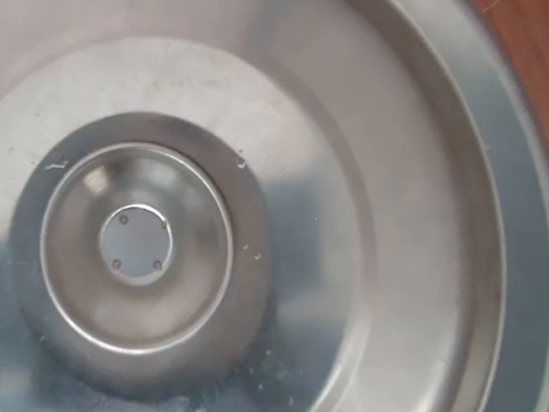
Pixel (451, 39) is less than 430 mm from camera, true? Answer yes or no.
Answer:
yes
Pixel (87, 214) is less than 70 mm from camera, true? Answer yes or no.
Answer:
no
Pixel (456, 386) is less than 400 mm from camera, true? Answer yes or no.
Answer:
yes
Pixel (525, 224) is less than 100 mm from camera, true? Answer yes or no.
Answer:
no
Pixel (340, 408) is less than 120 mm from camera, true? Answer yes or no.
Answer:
no
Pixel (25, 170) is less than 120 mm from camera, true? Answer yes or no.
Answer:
no
